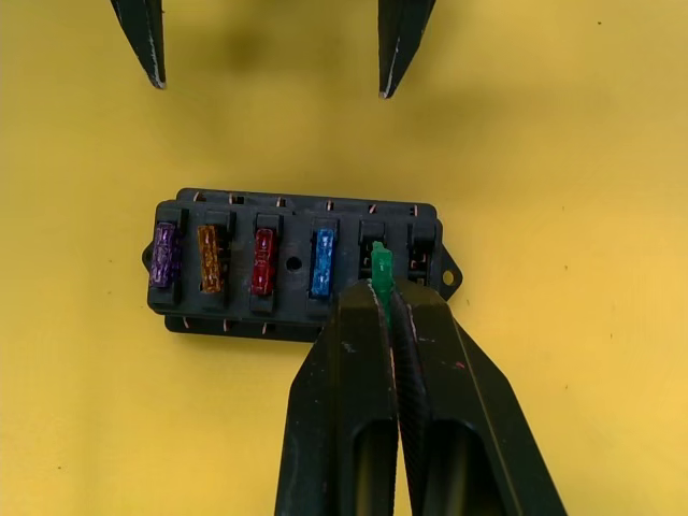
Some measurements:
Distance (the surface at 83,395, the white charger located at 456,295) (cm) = no white charger in this image
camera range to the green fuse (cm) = 9.8
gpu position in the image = gpu not found
